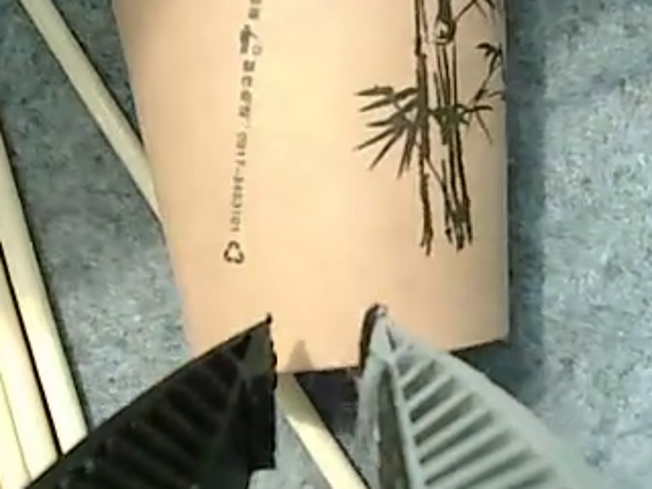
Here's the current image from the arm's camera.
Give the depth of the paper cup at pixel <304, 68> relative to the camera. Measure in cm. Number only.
13.6
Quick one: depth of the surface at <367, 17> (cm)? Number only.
13.5
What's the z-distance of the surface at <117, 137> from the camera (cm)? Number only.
19.0
